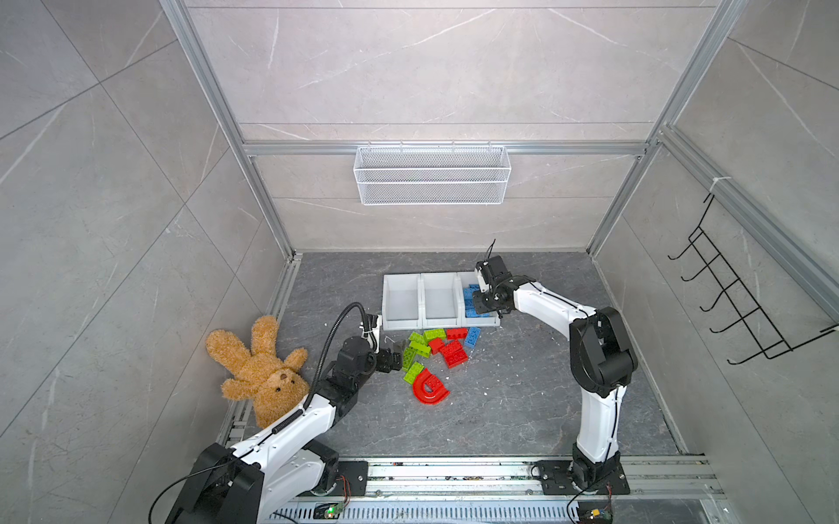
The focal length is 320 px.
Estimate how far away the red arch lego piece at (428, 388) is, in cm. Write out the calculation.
Physical size ≈ 9.7 cm
Opposite edges: (415, 376), (441, 401)
Size in the image = √((441 - 415)² + (401 - 376)²) = 36 px
Distance = focal length × physical size / size in the image = 320 × 9.7 / 36 = 86.2 cm
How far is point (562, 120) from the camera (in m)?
0.893
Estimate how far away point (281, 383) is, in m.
0.798
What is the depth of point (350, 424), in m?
0.829
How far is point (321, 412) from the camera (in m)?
0.568
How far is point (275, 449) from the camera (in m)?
0.468
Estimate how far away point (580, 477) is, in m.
0.670
